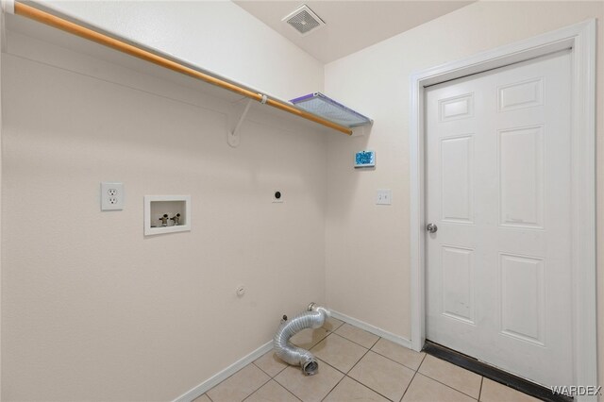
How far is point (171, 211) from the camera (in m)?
1.351
